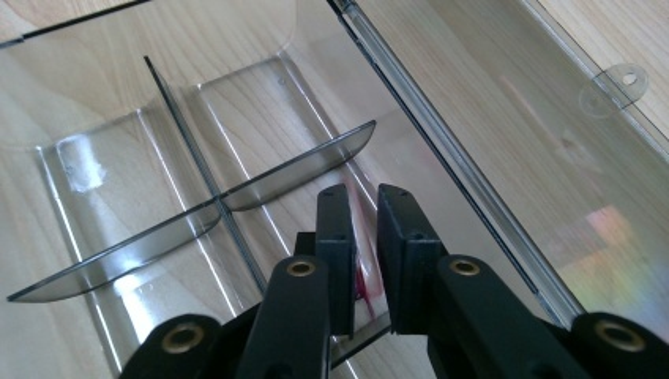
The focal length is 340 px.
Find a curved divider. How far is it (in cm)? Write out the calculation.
Location: (300, 166)
Opposite edges: (32, 303), (370, 139)
Apparent span = sqrt((370 - 32)^2 + (303 - 139)^2) = 376 px
Real span: about 12.0 cm
Distance = focal length * real span / apparent span = 340 * 12.0 / 376 = 10.9 cm
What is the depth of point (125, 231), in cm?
12.6
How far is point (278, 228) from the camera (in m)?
0.129
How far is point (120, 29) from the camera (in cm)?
10.8
